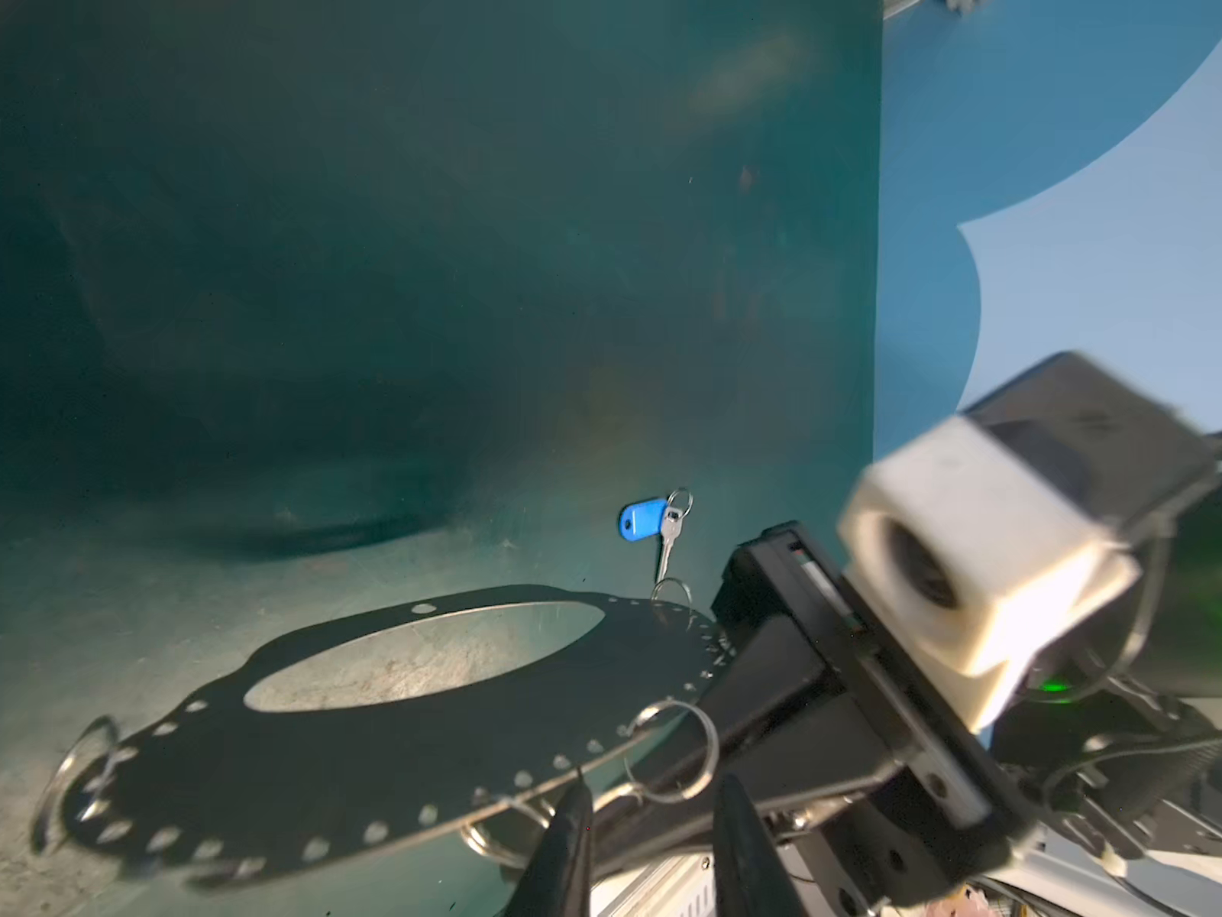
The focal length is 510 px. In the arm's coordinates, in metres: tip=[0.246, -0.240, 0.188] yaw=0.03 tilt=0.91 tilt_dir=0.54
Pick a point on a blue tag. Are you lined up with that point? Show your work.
Blue tag: at (641, 519)
Spot straight below the gripper: (334, 631)
Offset right in the picture ≈ 0.185 m
Offset up in the picture ≈ 0.028 m
Picture right, in the arm's axes = (cos(yaw), sin(yaw)) = (cos(0.03), sin(0.03)) = (1.000, 0.030)
Picture up, in the arm's axes = (-sin(yaw), cos(yaw)) = (-0.030, 1.000)
Move = offset right * picture right + offset up * picture up = 0.185 * (1.000, 0.030) + 0.028 * (-0.030, 1.000) = (0.184, 0.034) m
Target = tip + move = (0.246, -0.240) + (0.184, 0.034) = (0.430, -0.206) m
Length of the move = sqrt(0.184^2 + 0.034^2) = 0.187 m
Lined up (within 0.02 m)? 0.187 >= 0.02, so no
